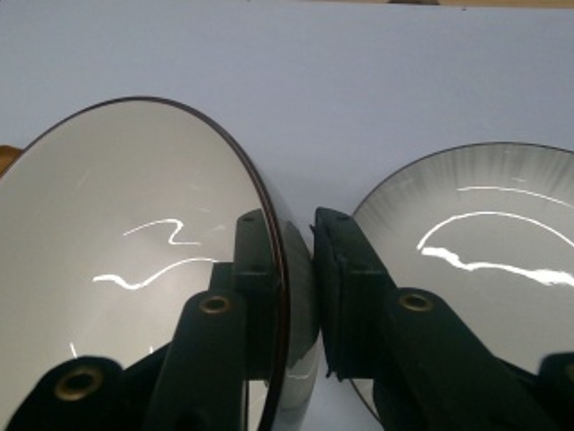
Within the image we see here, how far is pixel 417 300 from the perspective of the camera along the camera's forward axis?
0.072m

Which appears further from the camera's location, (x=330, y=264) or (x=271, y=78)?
(x=271, y=78)

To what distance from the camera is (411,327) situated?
0.064 metres

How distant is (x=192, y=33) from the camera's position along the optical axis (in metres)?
0.393

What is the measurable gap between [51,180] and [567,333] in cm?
25.8

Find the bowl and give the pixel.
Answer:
(103, 270)

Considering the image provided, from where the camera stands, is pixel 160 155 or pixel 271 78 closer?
pixel 160 155

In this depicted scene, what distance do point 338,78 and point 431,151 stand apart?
10.1cm

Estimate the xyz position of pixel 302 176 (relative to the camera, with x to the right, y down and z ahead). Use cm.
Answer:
(1.1, -2.9, 29.6)

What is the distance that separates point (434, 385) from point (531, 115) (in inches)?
10.97

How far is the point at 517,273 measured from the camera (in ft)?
0.759

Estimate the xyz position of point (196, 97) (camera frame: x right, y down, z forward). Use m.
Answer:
(-0.084, -0.109, 0.356)

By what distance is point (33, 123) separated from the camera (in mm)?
401

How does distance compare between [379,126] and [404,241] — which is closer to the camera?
[404,241]

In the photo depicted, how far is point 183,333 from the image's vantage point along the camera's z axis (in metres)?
0.060

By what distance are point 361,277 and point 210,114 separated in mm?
300

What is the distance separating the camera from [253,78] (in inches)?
13.71

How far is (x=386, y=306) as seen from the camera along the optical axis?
2.74 inches
